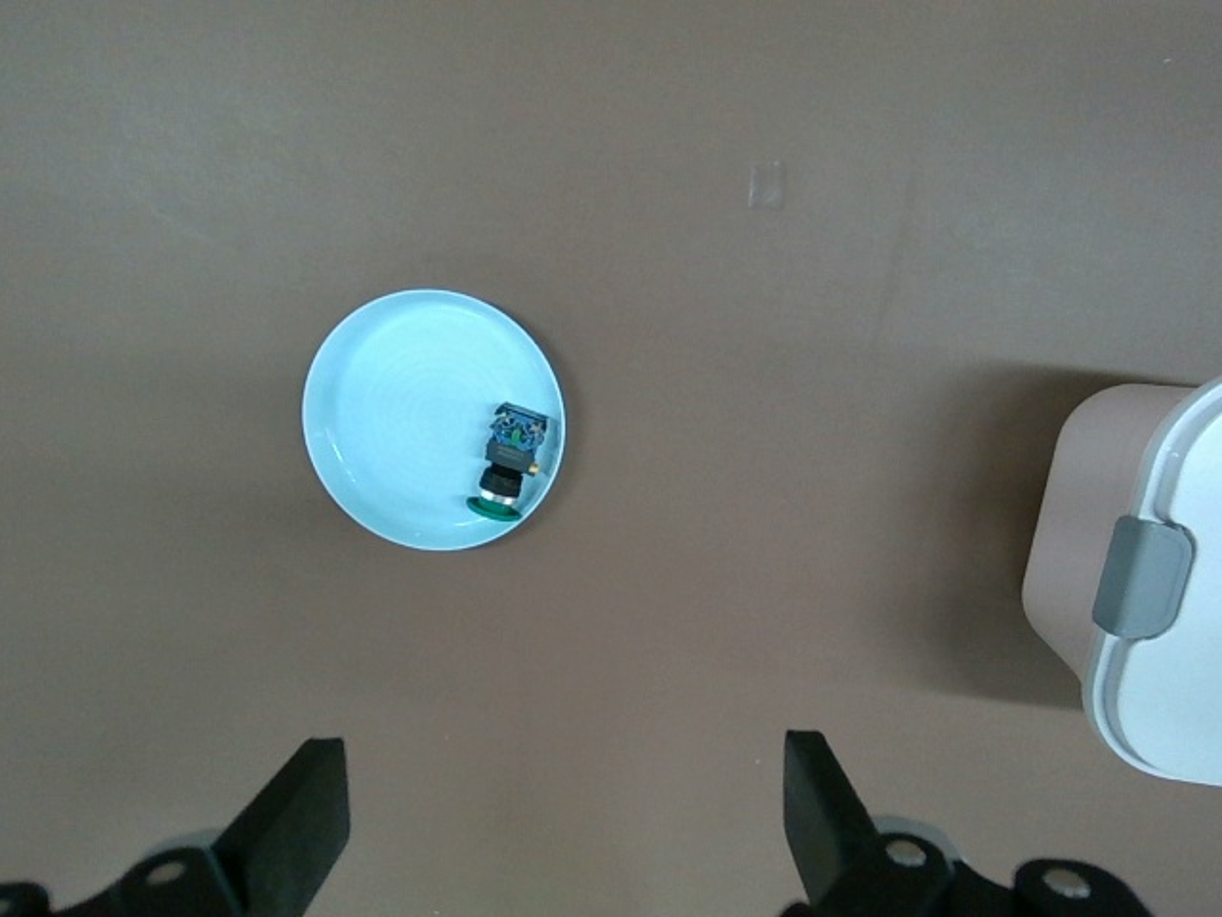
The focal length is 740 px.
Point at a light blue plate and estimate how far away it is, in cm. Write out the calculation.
Position in the image: (409, 381)
Opposite edges: (304, 420), (564, 420)
Size in pixels = 564 − 304 = 260 px
True size ≈ 18.2 cm
Depth = focal length × true size / size in pixels = 740 × 18.2 / 260 = 51.8 cm
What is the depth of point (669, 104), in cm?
48.0
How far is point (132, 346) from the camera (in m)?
0.524
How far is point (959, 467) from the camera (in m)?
0.526
